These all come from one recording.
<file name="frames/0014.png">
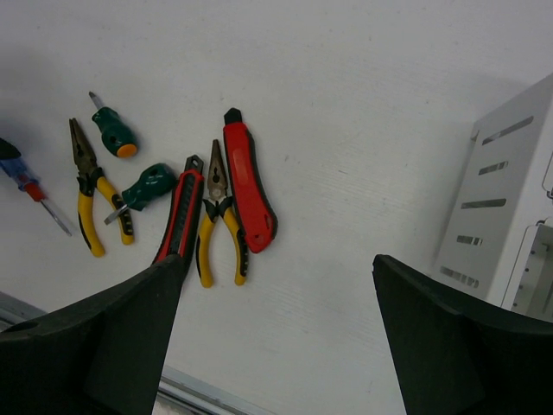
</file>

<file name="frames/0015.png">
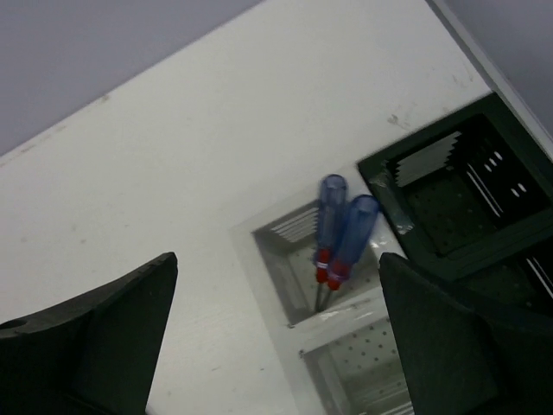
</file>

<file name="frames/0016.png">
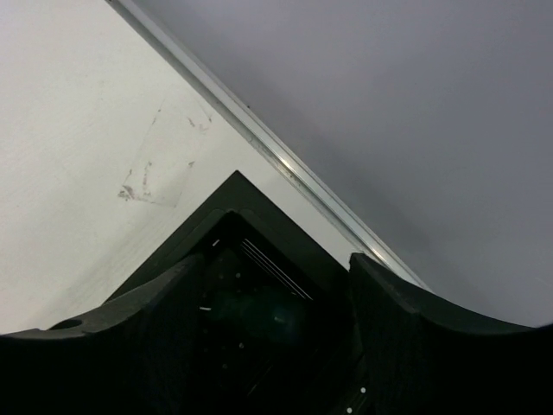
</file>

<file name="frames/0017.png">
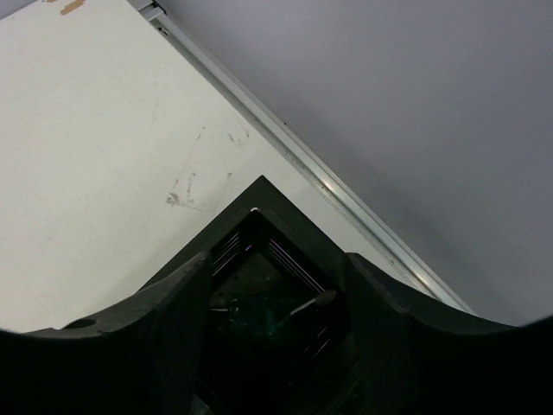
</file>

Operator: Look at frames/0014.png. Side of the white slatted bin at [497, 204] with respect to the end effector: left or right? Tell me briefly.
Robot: Going by the photo, right.
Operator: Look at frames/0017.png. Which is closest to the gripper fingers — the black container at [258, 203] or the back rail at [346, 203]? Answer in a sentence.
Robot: Go with the black container.
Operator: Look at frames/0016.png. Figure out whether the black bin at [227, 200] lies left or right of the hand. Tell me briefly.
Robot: Left, judging by the image.
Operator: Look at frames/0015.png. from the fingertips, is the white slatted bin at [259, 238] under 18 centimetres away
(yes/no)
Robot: Yes.
